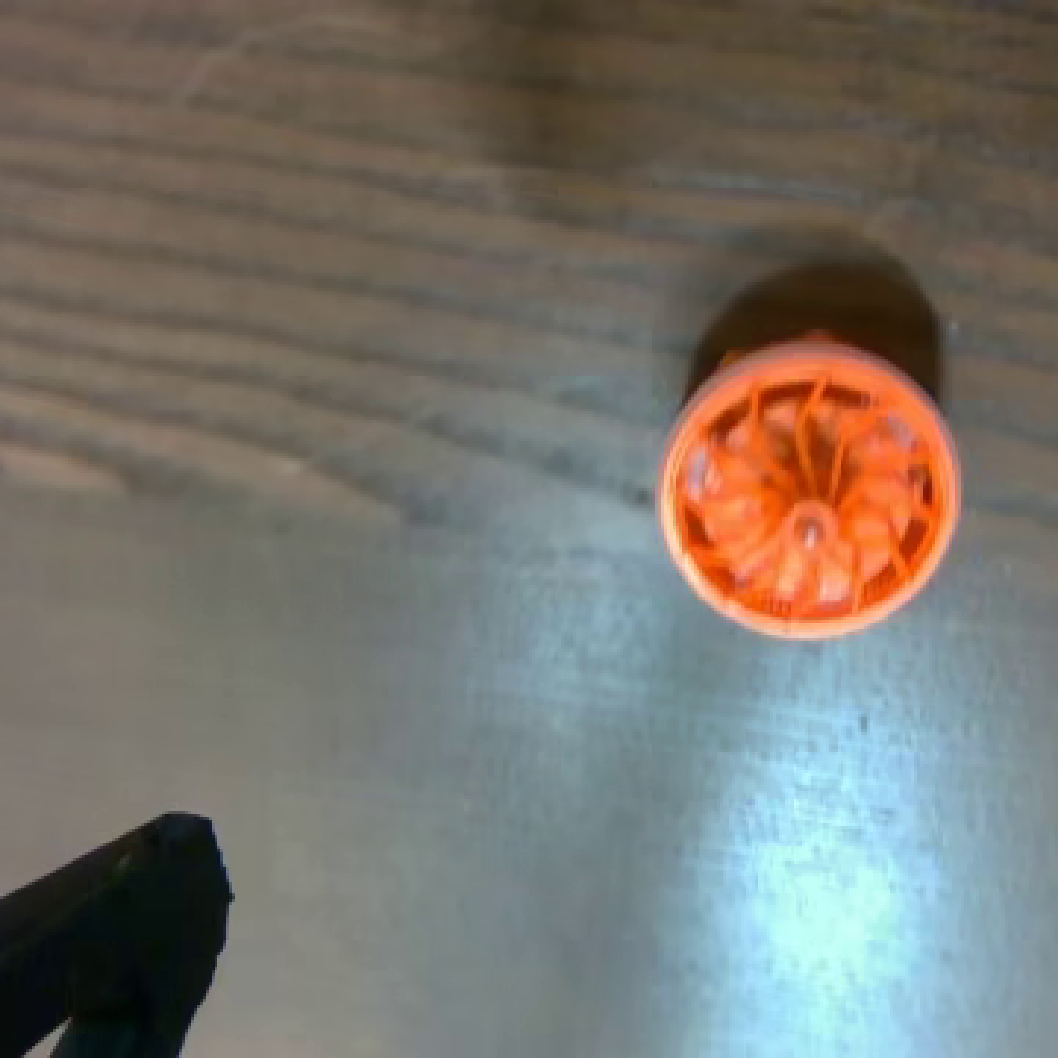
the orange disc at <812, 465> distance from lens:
6in
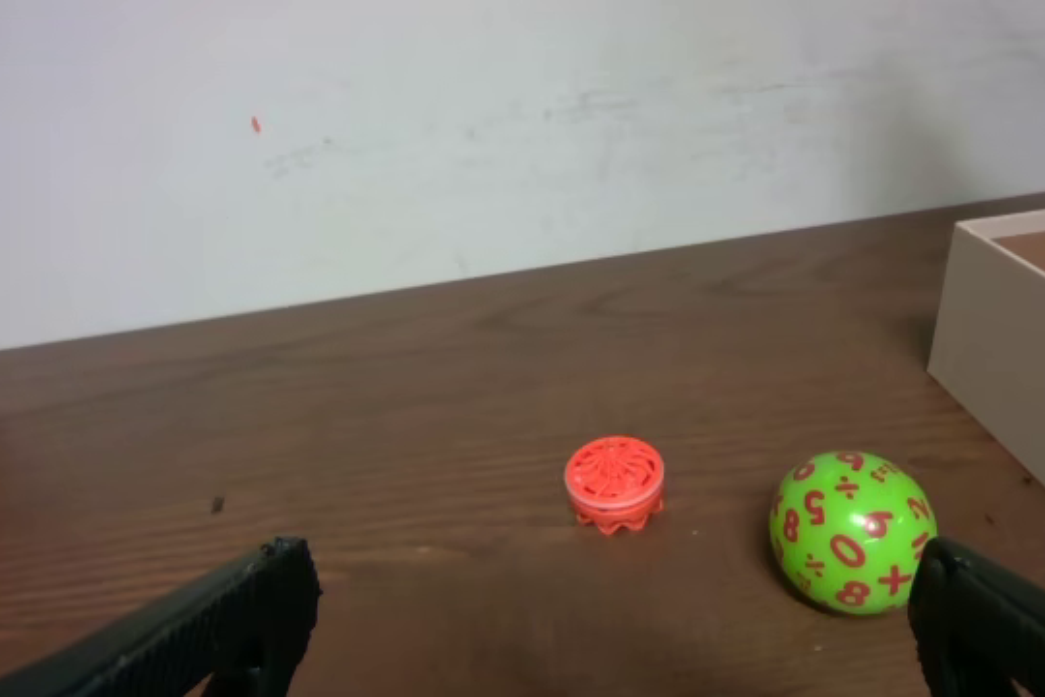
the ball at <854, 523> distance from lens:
9in
